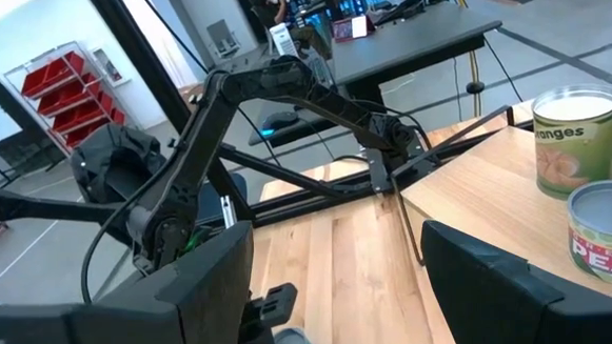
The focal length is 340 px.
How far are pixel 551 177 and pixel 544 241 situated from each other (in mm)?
70

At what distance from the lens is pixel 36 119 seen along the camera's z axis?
4630mm

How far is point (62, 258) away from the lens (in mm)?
2926

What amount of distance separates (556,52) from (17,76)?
6.149 m

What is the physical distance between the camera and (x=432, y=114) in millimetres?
2622

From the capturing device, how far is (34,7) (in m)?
4.245

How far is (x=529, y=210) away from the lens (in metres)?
0.363

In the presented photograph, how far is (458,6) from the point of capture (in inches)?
46.59

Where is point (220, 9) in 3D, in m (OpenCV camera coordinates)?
(-1.398, -2.659, 5.579)

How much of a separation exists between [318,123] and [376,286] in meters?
0.614

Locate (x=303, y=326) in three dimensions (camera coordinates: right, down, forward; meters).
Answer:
(-0.003, 0.242, 0.526)

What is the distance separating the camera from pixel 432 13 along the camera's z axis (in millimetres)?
1241

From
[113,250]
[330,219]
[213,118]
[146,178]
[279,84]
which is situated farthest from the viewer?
[113,250]

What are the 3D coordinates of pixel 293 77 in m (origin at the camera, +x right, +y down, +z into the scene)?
(-0.017, -0.131, 0.471)

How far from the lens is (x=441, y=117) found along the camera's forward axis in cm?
251.9

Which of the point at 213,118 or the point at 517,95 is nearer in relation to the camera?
the point at 213,118

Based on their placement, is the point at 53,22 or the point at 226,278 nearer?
the point at 226,278

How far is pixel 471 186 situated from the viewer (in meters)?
0.428

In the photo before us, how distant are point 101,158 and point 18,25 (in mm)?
4278

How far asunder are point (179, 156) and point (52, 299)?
110.80 inches

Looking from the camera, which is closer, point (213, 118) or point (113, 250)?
point (213, 118)

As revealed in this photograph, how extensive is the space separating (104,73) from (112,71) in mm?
103

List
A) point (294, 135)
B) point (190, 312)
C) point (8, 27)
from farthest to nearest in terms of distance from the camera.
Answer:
point (8, 27) → point (294, 135) → point (190, 312)
